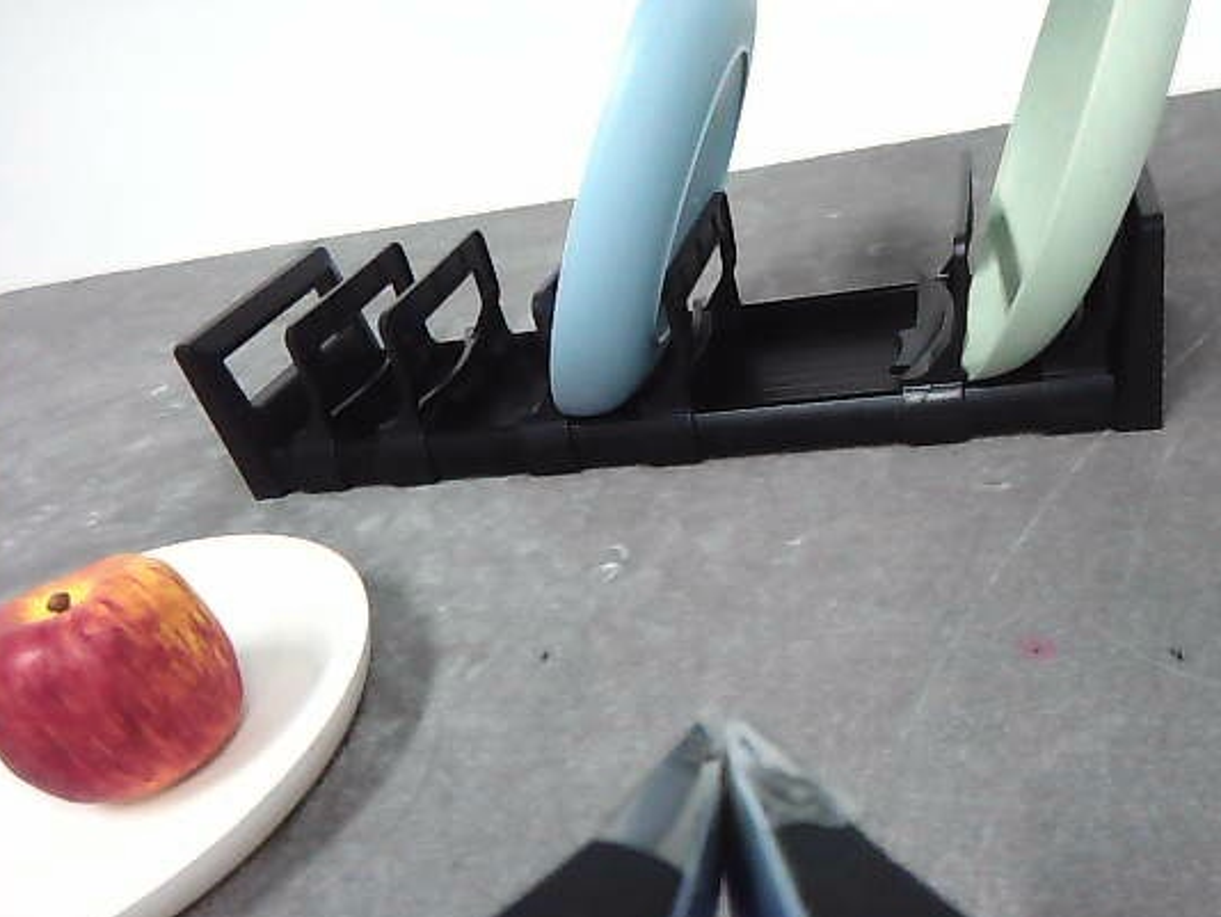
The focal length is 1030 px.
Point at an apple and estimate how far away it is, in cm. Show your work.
Pixel: (106, 668)
Edge pixels: (53, 582), (157, 791)
Apparent size = sqrt((157 - 53)^2 + (791 - 582)^2) = 233 px
True size: about 7.2 cm
Distance = focal length * true size / apparent size = 1030 * 7.2 / 233 = 31.8 cm
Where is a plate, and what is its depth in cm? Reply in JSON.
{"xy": [81, 879], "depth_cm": 30.6}
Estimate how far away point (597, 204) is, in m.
0.34
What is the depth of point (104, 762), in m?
0.30
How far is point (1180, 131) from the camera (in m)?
0.61
